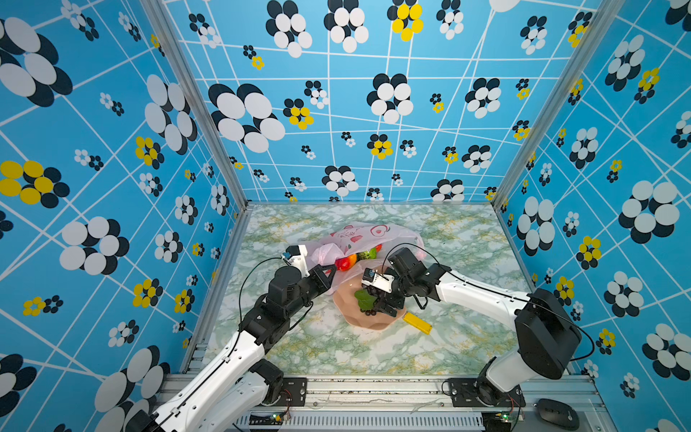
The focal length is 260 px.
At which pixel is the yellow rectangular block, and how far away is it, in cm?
(421, 325), 86.8 cm
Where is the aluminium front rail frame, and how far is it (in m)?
(563, 401), 0.716 m
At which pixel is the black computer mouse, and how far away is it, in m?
(560, 414), 0.700 m
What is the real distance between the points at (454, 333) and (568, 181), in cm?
61.1
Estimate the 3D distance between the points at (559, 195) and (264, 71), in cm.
104.8
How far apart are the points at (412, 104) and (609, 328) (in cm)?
88.1
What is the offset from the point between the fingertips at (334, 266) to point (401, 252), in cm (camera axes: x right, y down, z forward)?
17.6, -4.7, -6.8
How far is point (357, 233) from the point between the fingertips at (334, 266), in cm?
20.9
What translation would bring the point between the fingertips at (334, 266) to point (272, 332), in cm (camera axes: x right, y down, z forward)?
-11.1, 10.1, -21.9
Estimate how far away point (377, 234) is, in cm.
90.6
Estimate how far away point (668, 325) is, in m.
0.586
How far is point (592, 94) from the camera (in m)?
0.765
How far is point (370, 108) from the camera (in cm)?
93.2
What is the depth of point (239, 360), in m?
0.490
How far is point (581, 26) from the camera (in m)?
0.741
